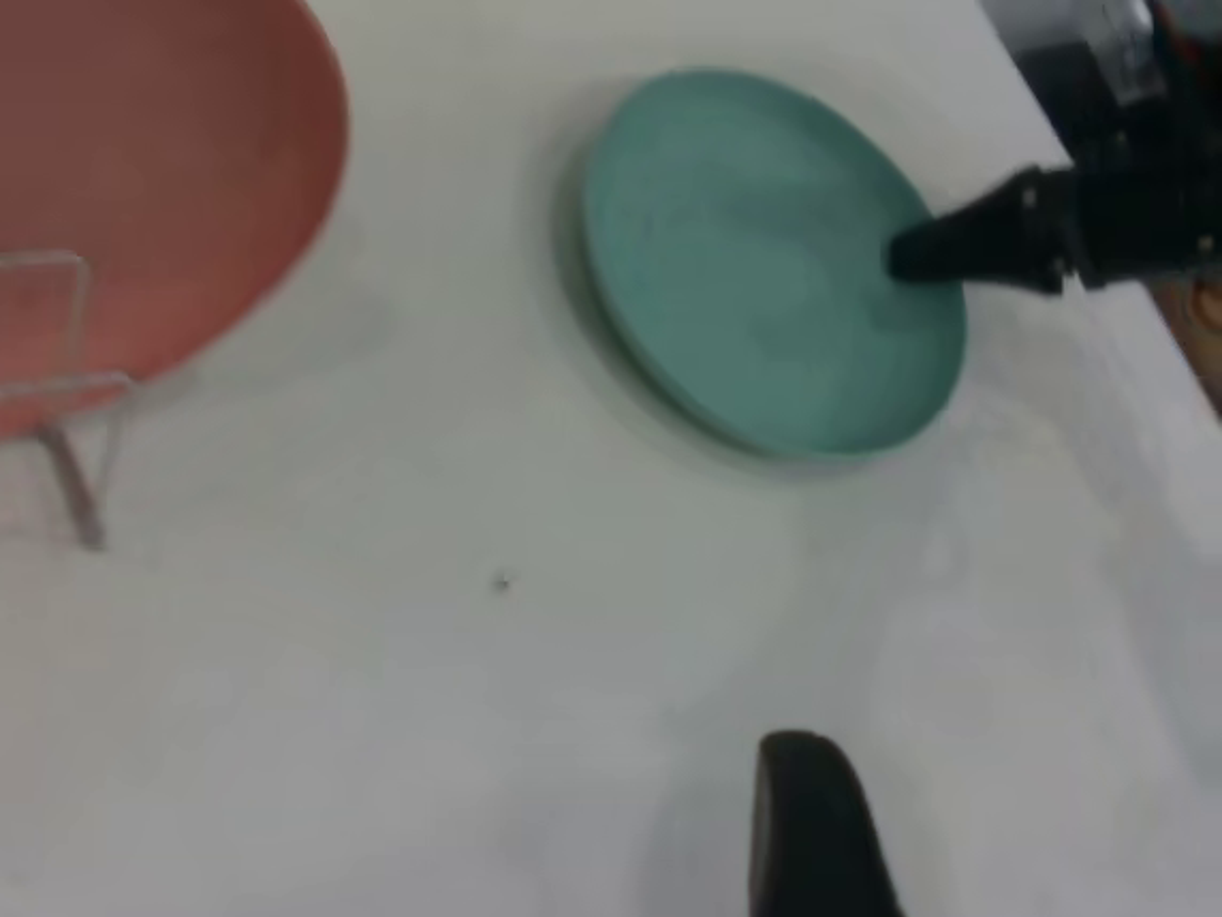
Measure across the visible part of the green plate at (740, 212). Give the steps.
True span ≈ 19.1 cm
Edges: (616, 115), (925, 425)
Span in the image = √((925 - 616)² + (425 - 115)²) = 438 px
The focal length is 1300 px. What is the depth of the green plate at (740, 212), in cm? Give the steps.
Distance = focal length · true span / span in the image = 1300 · 19.1 / 438 = 56.7 cm
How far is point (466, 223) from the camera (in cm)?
52.6
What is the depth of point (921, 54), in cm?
75.7
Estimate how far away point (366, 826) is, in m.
0.400
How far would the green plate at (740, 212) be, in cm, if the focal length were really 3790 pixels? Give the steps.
Distance = focal length · true span / span in the image = 3790 · 19.1 / 438 = 165.3 cm
